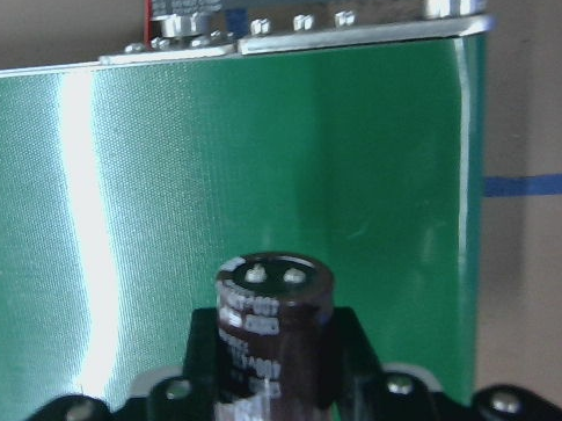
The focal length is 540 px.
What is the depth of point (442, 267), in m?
0.194
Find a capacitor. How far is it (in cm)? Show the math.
Location: (274, 296)
Edge pixels: (218, 336), (325, 336)
Size in the image = 325 − 218 = 107 px
Real size ≈ 2.7 cm
Distance = focal length × real size / size in the image = 540 × 2.7 / 107 = 13.6 cm
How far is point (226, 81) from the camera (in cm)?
18.8
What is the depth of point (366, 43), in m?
0.179
